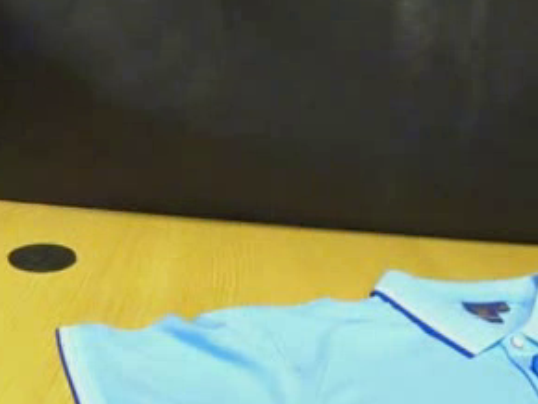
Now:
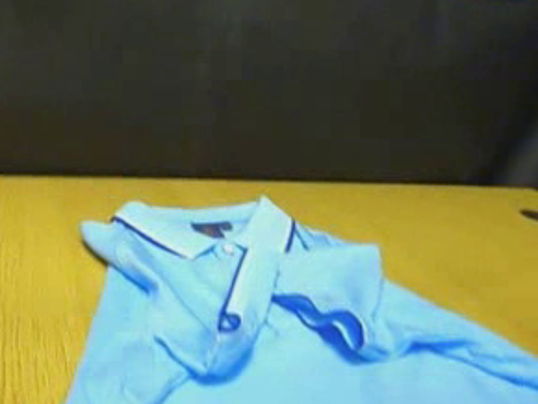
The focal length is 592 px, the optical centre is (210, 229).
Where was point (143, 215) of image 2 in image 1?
[407, 289]
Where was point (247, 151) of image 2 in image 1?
[501, 208]
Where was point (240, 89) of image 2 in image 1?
[507, 135]
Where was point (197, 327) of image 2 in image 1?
out of view
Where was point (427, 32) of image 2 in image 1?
out of view
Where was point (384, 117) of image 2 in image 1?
out of view
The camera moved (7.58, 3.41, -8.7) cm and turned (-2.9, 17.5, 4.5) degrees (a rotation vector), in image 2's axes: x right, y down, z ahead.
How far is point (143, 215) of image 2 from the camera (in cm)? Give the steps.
Same point in image 1: (407, 289)
Lens distortion: too large to triangulate
Estimated depth ≈ 49.8 cm
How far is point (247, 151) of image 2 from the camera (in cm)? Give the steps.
Same point in image 1: (501, 208)
Lens distortion: too large to triangulate
Estimated depth ≈ 69.8 cm
